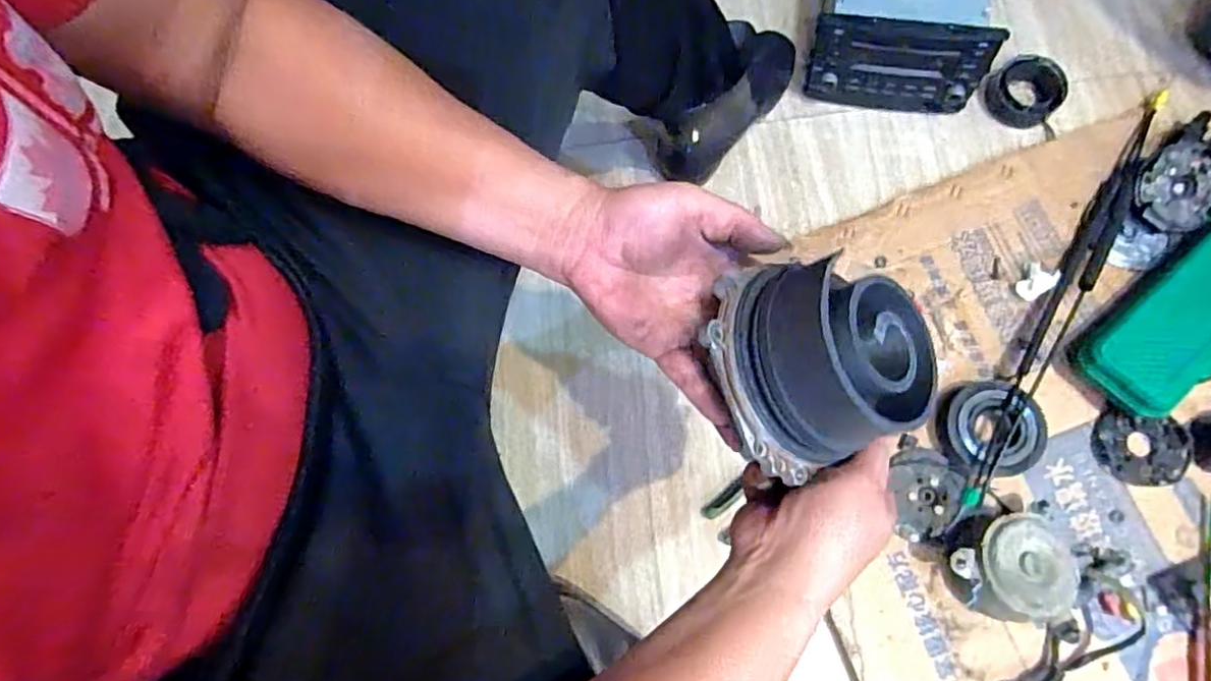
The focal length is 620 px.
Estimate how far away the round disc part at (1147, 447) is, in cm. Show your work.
Edges: (1090, 446), (1192, 446)
Actual size ≈ 11.3 cm
Size in pixels = 1192 - 1090 = 102 px
Depth = focal length · actual size / size in pixels = 620 · 11.3 / 102 = 68.7 cm
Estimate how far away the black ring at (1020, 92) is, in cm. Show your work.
Edges: (982, 92), (1068, 92)
Actual size ≈ 11.1 cm
Size in pixels = 1068 - 982 = 86 px
Depth = focal length · actual size / size in pixels = 620 · 11.1 / 86 = 80.0 cm
